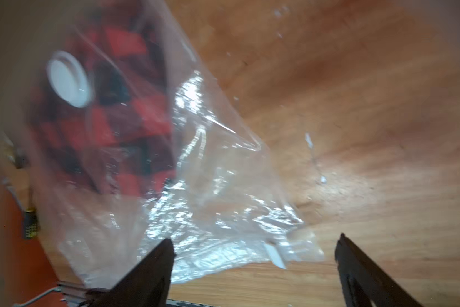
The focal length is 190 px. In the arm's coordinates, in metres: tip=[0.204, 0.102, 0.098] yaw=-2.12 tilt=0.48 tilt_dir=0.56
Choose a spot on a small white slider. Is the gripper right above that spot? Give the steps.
Small white slider: pixel (274, 253)
Going straight down, the gripper lands at: (297, 179)
Offset right in the picture ~ -0.020 m
Offset up in the picture ~ -0.085 m
Picture right, in the arm's axes = (cos(yaw), sin(yaw)) = (cos(-2.12), sin(-2.12)) = (-0.522, -0.853)
Picture up, in the arm's axes = (-sin(yaw), cos(yaw)) = (0.853, -0.522)
Move = offset right * picture right + offset up * picture up = -0.020 * (-0.522, -0.853) + (-0.085) * (0.853, -0.522) = (-0.062, 0.061) m
New position = tip + move = (0.204, 0.102) + (-0.062, 0.061) = (0.142, 0.163) m
Distance to move = sqrt((-0.062)**2 + 0.061**2) = 0.087 m
Lined up (within 0.02 m)? 0.087 >= 0.02, so no
